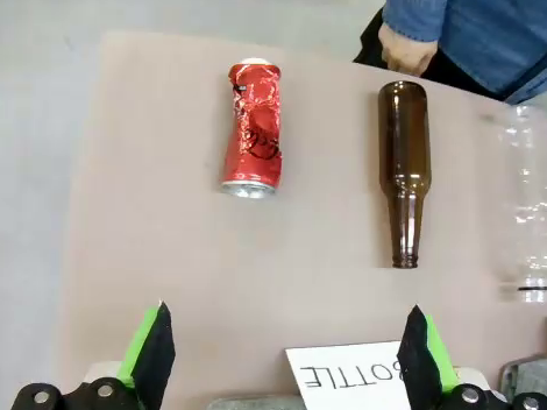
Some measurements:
Report the depth value at the red can at (253, 128).
Answer:
About 15.8 inches
Checking: how far is the point at (425, 245) from my camera right now?
Answer:
About 17.4 inches
distance from camera to the point at (220, 340)?
Answer:
About 14.8 inches
From where the camera sits, does the point at (170, 383) lie nearer than the point at (288, 61)? True or false?
Answer:
True
From where this photo was taken, how far away is the point at (183, 316)?
Answer:
About 14.8 inches
